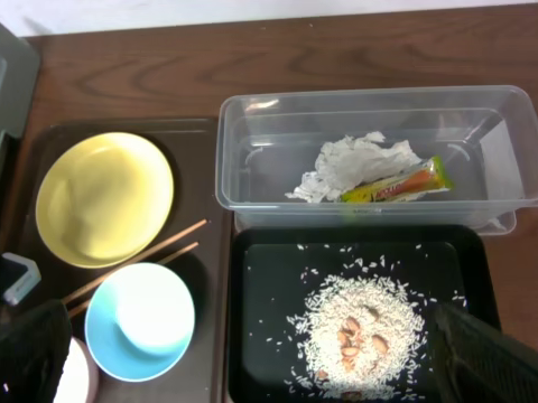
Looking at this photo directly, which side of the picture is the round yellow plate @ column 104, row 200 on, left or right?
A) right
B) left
B
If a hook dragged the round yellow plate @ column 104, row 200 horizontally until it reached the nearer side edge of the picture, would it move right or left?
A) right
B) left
B
